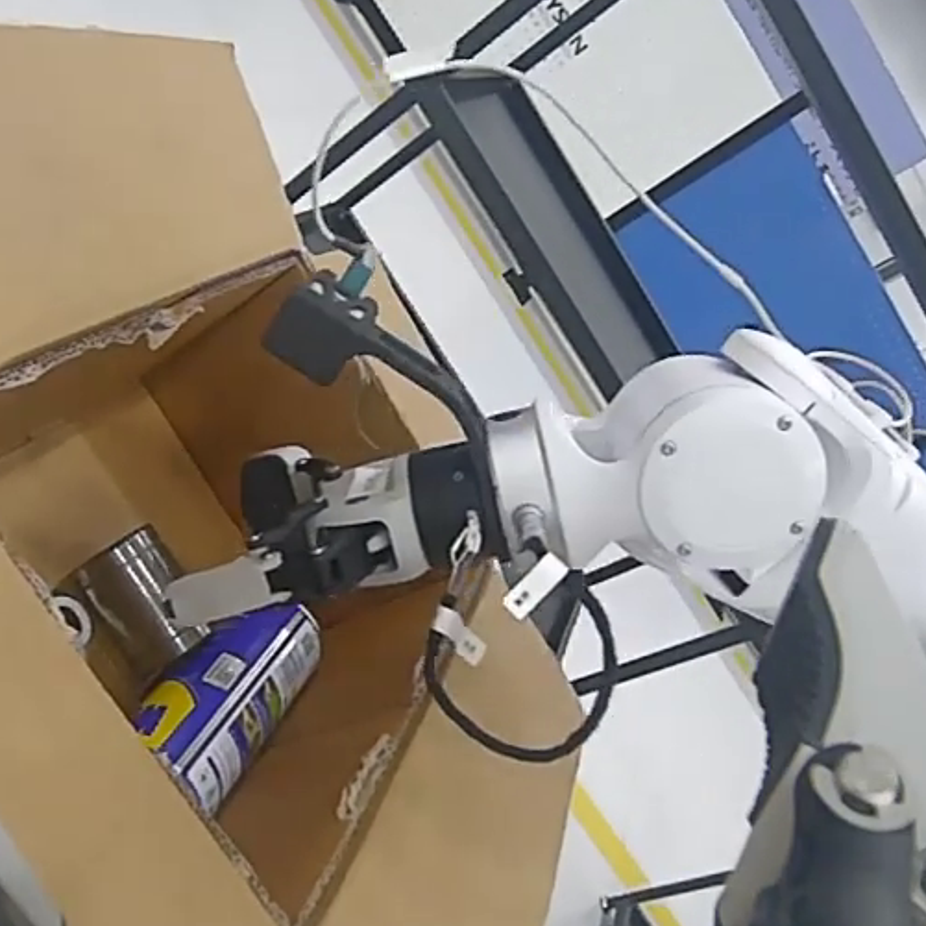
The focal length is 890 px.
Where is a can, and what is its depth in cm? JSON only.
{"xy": [207, 719], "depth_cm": 44.5}
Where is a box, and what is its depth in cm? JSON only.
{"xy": [60, 231], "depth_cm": 34.9}
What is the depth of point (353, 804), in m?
0.38
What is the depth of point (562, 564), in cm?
38.3
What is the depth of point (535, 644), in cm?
56.4
